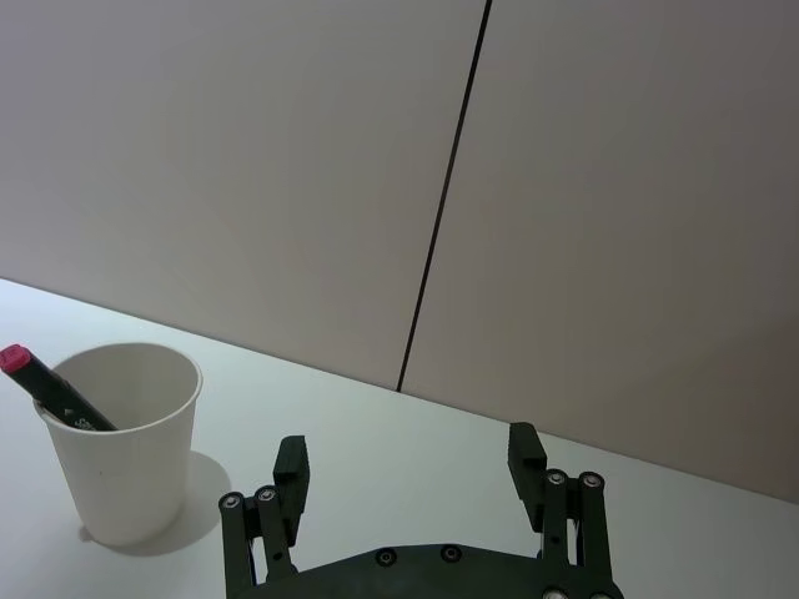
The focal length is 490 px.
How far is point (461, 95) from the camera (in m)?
0.385
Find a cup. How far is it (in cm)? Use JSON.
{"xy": [126, 473], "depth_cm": 27.9}
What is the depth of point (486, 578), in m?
0.108
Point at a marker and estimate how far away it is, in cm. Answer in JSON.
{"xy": [56, 396], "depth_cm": 26.6}
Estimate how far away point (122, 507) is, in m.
0.296
